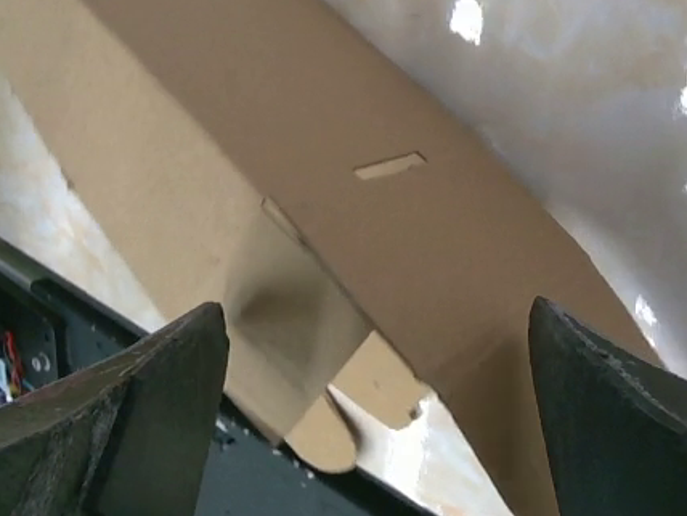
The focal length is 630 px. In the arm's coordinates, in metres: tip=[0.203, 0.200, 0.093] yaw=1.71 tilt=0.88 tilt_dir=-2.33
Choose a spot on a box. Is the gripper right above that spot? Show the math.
Box: pixel (268, 171)
Going straight down, the gripper lands at: (378, 314)
Offset right in the image ≈ -0.027 m
Offset up in the image ≈ 0.033 m
Image right, in the arm's axes = (cos(yaw), sin(yaw)) = (cos(1.71), sin(1.71)) = (-0.139, 0.990)
Image up, in the arm's axes = (-sin(yaw), cos(yaw)) = (-0.990, -0.139)
Move = offset right * image right + offset up * image up = -0.027 * (-0.139, 0.990) + 0.033 * (-0.990, -0.139) = (-0.029, -0.031) m
New position = tip + move = (0.203, 0.200) + (-0.029, -0.031) = (0.174, 0.169) m
Distance to move = sqrt((-0.029)^2 + (-0.031)^2) = 0.042 m
Lined up (within 0.02 m)? 0.042 >= 0.02, so no
